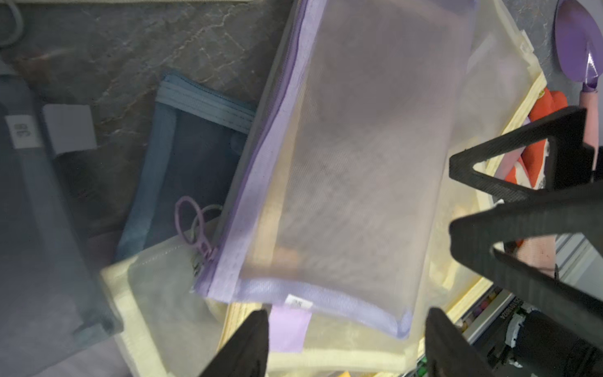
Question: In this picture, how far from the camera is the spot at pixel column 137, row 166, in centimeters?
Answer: 15.7 cm

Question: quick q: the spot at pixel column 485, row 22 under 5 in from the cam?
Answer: no

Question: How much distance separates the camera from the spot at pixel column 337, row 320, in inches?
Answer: 6.7 in

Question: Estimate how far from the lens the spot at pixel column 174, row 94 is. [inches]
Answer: 5.9 in

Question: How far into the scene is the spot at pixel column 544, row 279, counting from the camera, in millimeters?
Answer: 80 mm

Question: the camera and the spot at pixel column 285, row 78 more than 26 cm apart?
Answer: no

